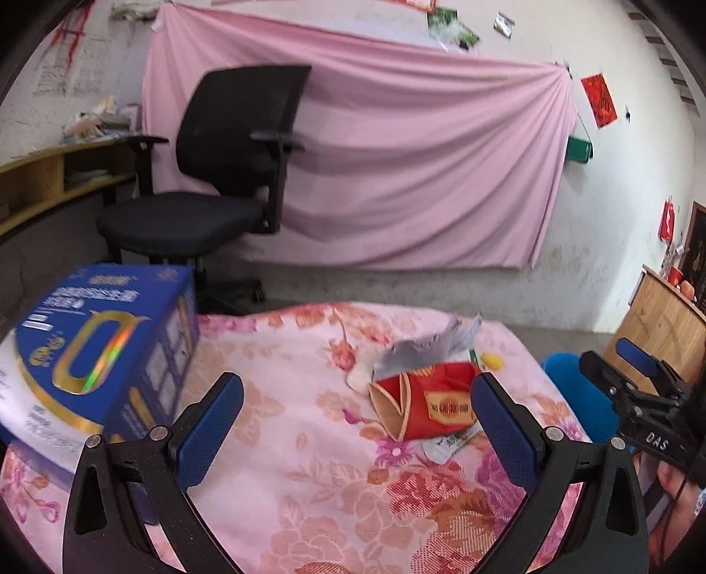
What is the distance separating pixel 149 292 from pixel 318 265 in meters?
0.91

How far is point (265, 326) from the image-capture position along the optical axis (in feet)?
0.93

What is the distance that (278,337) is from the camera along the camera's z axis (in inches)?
10.49

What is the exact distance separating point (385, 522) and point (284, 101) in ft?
2.99

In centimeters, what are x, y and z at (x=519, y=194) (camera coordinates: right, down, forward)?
(72.1, -44.9, 96.0)

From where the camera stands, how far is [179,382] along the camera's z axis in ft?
0.53

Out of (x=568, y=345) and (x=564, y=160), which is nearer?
(x=564, y=160)

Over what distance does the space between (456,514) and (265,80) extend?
3.383 ft

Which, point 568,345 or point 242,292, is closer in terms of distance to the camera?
point 242,292

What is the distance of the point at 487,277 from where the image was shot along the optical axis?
1.25m

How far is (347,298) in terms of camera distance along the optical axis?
124.1 centimetres

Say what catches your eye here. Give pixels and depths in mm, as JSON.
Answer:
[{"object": "pink floral cloth", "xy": [274, 446], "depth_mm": 156}, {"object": "red carton", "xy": [435, 404], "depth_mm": 188}]

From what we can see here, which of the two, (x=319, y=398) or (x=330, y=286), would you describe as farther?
(x=330, y=286)

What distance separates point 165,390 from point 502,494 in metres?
0.24

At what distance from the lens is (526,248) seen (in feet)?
3.58

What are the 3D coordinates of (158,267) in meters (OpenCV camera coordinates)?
(-0.162, -0.025, 0.181)

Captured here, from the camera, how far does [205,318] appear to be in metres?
0.27

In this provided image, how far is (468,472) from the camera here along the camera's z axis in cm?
15.6
